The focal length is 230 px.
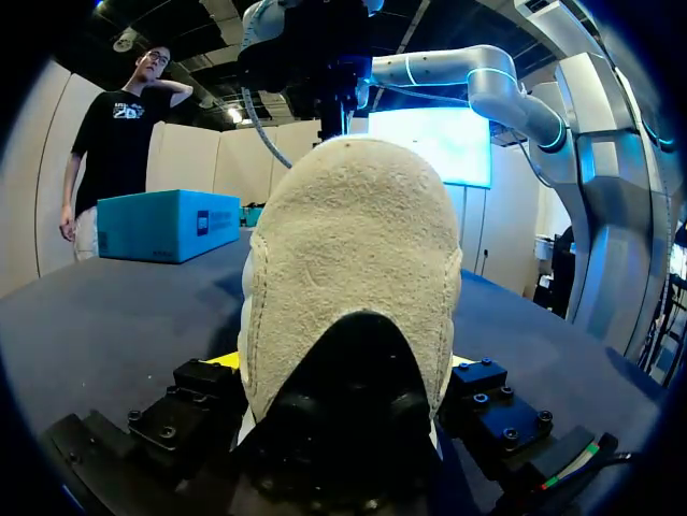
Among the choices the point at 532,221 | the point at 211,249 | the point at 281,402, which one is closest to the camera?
the point at 281,402

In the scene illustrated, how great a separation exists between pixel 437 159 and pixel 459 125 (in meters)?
0.351

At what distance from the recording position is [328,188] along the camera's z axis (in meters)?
0.062

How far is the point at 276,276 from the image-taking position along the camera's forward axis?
60 mm

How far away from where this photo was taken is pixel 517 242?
6.845 feet

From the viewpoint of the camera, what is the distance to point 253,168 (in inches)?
93.28

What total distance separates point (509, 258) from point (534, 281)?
53.4 cm

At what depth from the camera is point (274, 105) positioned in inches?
151.16

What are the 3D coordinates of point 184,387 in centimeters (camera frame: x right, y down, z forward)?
(-5.6, 4.5, 5.5)

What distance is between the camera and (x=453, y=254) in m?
0.064

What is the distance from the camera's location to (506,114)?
0.313 m

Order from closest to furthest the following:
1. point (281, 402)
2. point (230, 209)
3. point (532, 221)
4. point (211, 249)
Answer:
point (281, 402), point (211, 249), point (230, 209), point (532, 221)

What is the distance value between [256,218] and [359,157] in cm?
188.9

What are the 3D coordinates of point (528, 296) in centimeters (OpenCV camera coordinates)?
(230.7, 45.9, 211.1)

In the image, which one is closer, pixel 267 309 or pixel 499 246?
pixel 267 309

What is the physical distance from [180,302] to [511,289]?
2.985 m

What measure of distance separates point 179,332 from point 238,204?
1.965 ft

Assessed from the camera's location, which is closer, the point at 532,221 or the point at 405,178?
the point at 405,178

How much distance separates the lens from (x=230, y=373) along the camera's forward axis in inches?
2.63

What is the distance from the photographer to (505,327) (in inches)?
8.32

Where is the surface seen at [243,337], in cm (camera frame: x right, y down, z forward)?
(-2.9, 2.3, 5.9)

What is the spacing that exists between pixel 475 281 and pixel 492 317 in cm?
19.4

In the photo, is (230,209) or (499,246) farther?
(499,246)
